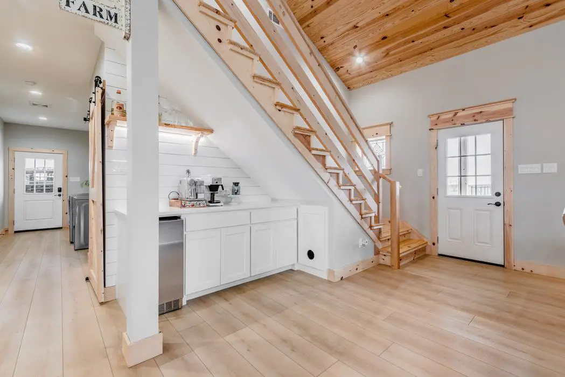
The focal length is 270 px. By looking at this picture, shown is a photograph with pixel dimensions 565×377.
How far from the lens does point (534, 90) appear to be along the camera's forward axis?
3.34 m

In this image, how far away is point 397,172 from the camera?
465 centimetres

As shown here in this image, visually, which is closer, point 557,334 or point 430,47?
point 557,334

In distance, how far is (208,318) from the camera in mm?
2213

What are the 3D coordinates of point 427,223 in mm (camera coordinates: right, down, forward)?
(2331, 557, 4297)

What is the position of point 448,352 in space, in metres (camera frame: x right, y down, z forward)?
(1.10, 1.08, 1.77)

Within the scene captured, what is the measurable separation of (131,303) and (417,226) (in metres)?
4.19

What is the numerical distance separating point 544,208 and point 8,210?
1022 cm

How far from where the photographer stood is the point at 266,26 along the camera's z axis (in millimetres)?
2168

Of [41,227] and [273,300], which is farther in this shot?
[41,227]

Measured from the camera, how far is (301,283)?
9.81ft

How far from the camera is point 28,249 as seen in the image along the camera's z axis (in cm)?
461

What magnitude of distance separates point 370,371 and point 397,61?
4.42 meters

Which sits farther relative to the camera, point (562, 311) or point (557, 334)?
point (562, 311)

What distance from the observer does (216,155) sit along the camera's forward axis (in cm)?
329

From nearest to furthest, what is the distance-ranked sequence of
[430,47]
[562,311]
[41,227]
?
[562,311]
[430,47]
[41,227]

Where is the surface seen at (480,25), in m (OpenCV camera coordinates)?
(2.55, -2.10, 3.46)

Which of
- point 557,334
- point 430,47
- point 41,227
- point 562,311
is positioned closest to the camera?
point 557,334

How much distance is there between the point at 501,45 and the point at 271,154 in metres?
3.50

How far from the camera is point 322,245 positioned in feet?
10.2

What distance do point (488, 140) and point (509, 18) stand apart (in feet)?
4.86

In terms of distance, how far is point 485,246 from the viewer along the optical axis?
3.74 metres

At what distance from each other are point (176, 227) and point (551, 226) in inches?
168
